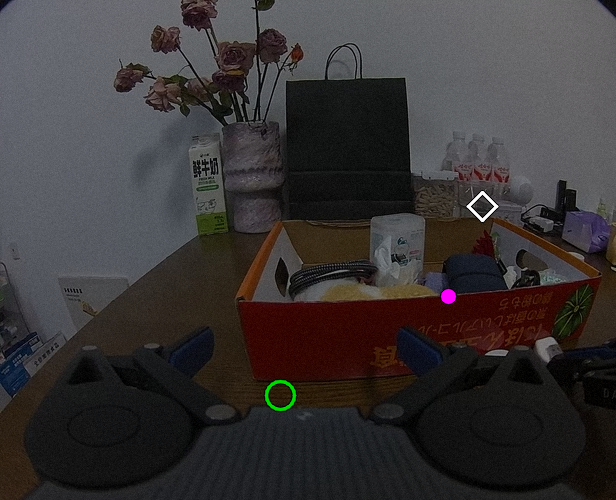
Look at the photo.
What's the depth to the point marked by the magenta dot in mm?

about 168 mm

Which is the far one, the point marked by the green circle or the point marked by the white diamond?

the point marked by the white diamond

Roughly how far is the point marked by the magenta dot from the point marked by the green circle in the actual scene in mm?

about 136 mm

